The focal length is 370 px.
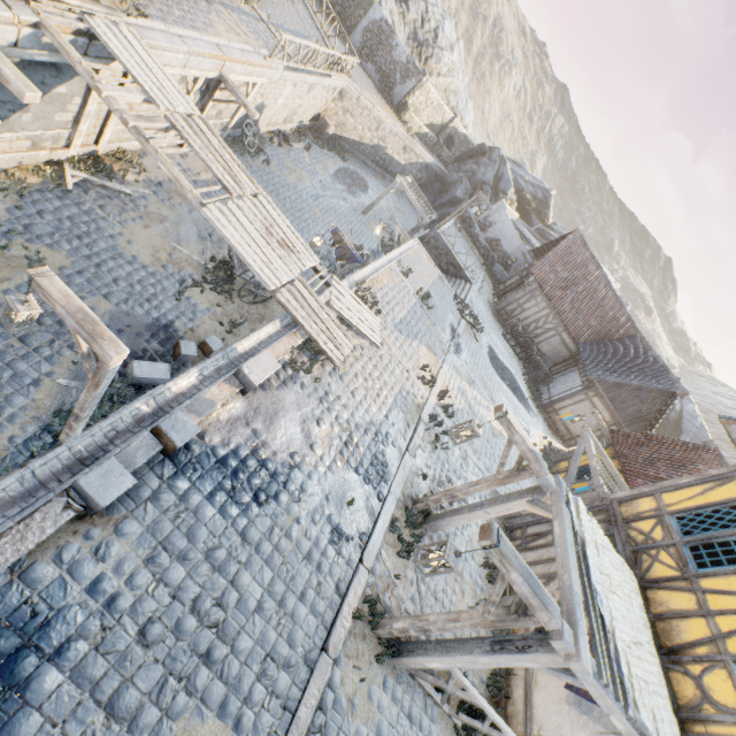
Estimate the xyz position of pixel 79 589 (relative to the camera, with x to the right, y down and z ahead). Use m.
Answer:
(-2.89, 2.22, 3.69)

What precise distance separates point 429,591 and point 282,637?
3.55 metres

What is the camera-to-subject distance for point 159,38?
8.91 m

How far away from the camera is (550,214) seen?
4034 cm

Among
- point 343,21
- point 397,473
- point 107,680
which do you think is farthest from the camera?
point 343,21

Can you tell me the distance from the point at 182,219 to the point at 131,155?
85.1 inches

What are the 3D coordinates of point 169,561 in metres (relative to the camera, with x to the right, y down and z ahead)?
(-2.35, 2.29, 4.35)

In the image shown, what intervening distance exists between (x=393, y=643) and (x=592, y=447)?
890 cm

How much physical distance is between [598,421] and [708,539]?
8.76m

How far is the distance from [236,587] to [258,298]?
954cm

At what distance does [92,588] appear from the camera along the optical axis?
3.76 metres

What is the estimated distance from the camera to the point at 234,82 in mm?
12695

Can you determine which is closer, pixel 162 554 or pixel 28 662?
pixel 28 662

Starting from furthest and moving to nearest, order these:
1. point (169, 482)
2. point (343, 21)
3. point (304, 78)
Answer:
point (343, 21) → point (304, 78) → point (169, 482)

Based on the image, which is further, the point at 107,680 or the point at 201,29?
the point at 201,29

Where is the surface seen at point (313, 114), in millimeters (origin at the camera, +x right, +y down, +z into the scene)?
(-3273, -15192, 22047)

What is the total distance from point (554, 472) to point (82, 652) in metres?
16.8

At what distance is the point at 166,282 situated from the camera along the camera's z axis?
10055 millimetres

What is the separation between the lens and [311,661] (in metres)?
5.04

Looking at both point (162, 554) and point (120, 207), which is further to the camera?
point (120, 207)

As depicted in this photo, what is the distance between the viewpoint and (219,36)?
11742 mm

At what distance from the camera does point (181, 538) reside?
455 centimetres

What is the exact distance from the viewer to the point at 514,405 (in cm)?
1734
